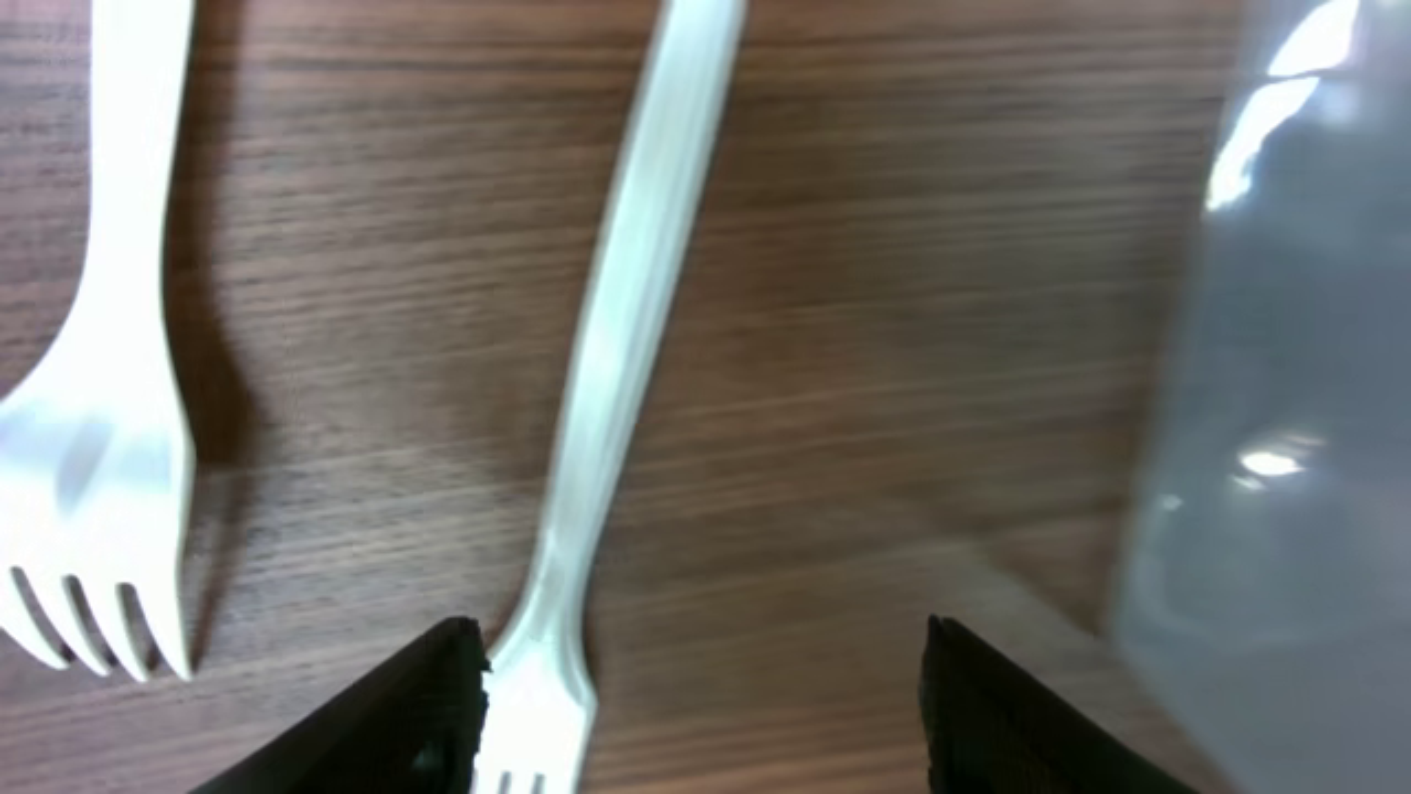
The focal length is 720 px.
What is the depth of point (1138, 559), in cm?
15.1
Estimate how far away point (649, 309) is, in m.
0.110
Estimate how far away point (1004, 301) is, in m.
0.122
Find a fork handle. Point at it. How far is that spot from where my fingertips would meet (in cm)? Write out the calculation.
Where the fingertips would meet: at (699, 652), depth: about 9.5 cm
Fork handle: at (664, 157), depth: about 10.3 cm
Ahead = object depth - fingertip depth = 10.3 - 9.5 = 0.8 cm
Right of the fingertips: about -0.5 cm
Down from the fingertips: about -6.8 cm
Straight-line distance = sqrt(ahead^2 + right^2 + down^2) = sqrt(0.8^2 + (-0.5)^2 + (-6.8)^2) = 6.9 cm
